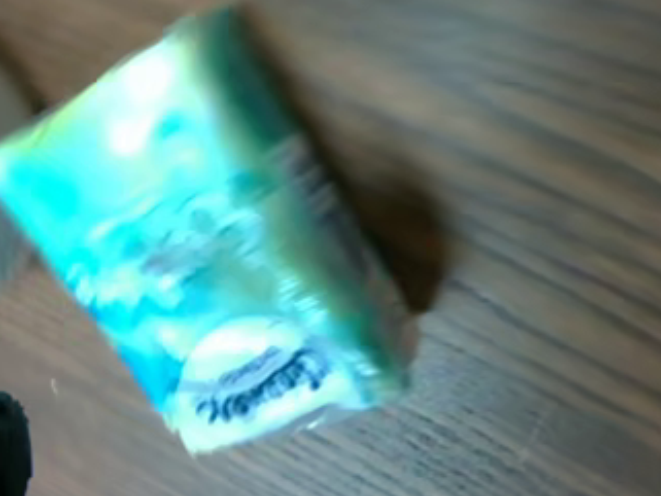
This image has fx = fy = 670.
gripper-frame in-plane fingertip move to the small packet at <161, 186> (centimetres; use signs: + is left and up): 3.2, 2.6
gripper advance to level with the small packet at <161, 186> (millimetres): 28
